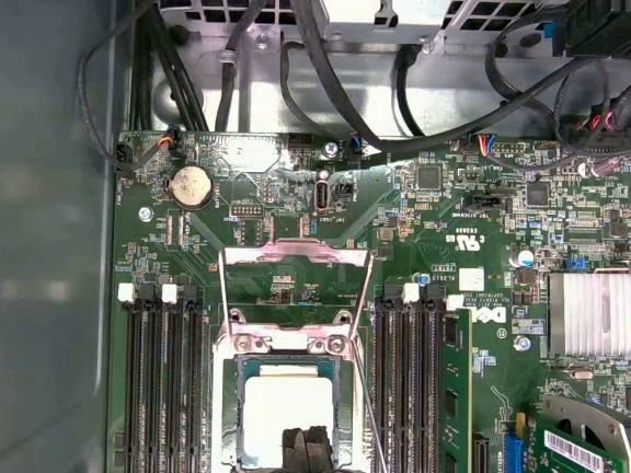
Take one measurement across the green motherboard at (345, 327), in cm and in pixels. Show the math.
Actual size ≈ 22.7 cm
Edge pixels: (112, 323), (550, 331)
Size in the image = sqrt((550 - 112)^2 + (331 - 323)^2) = 438 px
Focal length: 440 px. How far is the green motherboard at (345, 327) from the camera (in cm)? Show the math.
Distance from the camera = focal length * actual size / size in the image = 440 * 22.7 / 438 = 22.8 cm
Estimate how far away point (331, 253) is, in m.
0.172
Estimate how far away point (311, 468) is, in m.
0.123
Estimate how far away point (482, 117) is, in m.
0.219
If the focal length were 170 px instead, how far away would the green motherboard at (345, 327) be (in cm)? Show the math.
Distance from the camera = focal length * actual size / size in the image = 170 * 22.7 / 438 = 8.8 cm
